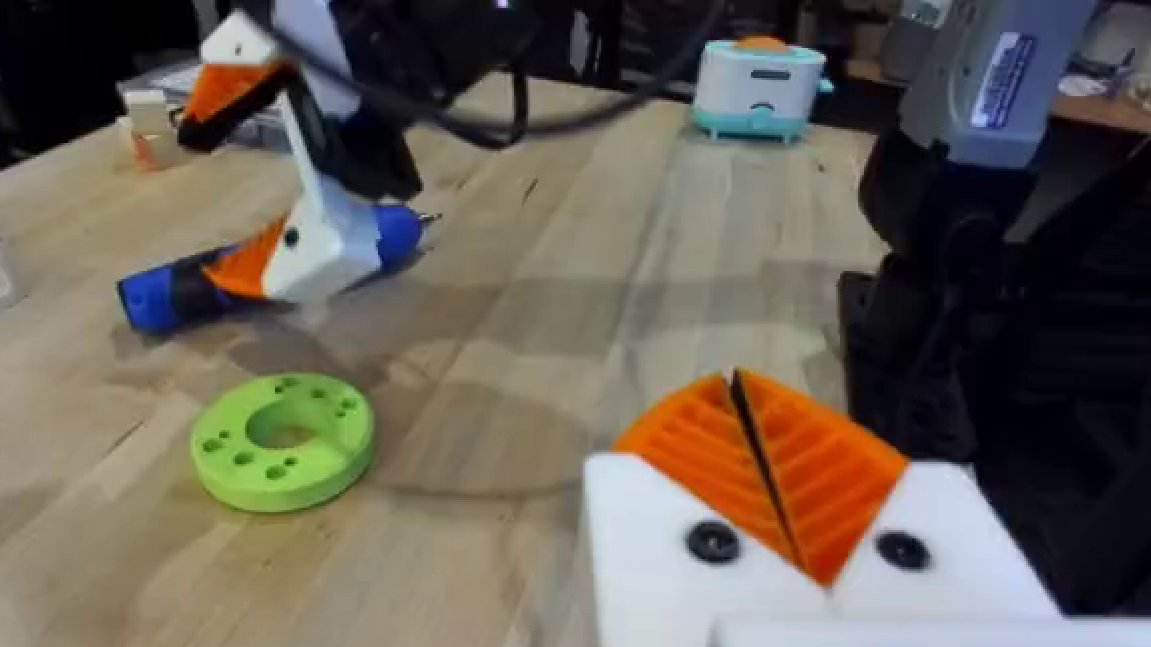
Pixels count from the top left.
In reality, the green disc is 3.4 inches wide.
